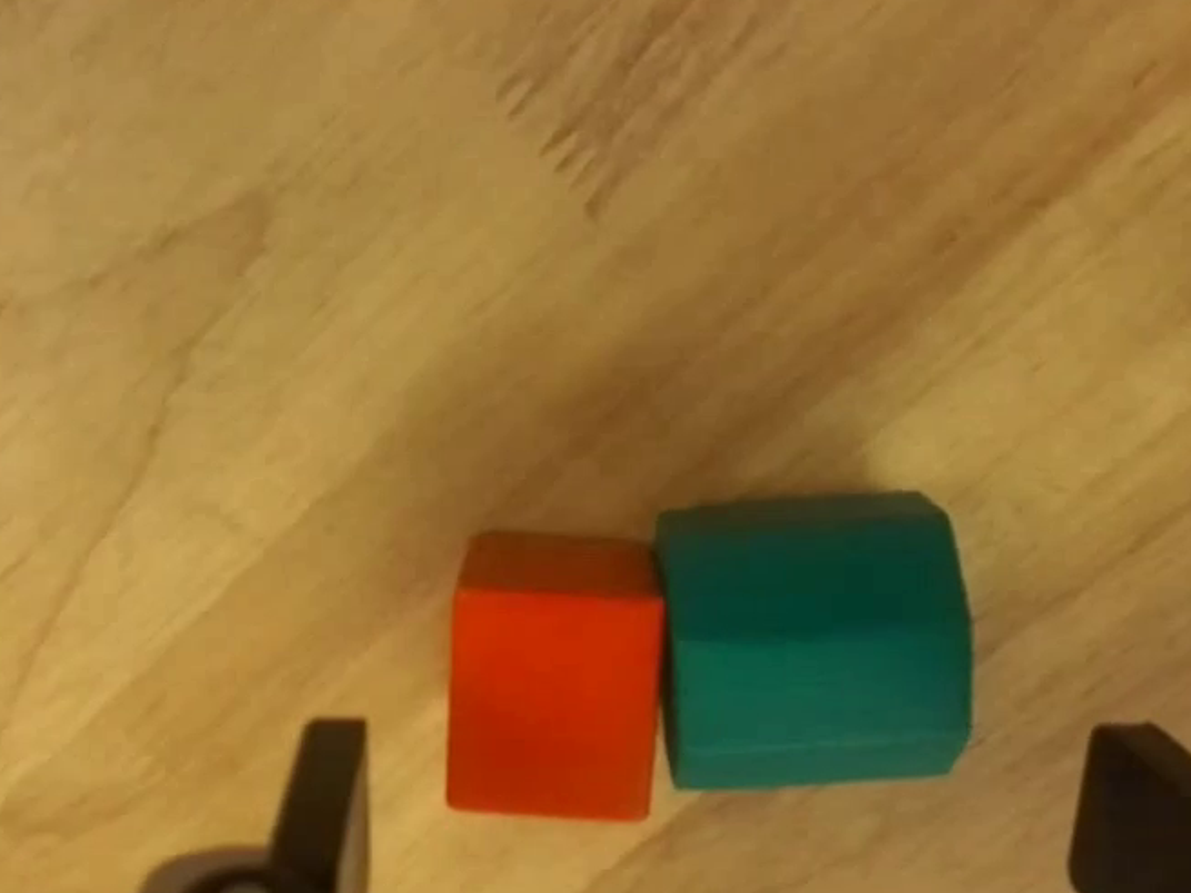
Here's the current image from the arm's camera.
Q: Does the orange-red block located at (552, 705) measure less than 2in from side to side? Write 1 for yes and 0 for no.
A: 1
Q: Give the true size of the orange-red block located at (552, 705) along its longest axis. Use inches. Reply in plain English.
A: I'd put the orange-red block located at (552, 705) at 1.6in.
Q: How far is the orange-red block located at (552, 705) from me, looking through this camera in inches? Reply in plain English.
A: 6.9in, roughly.
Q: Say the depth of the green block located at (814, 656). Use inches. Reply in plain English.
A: Its depth is about 6.7in.
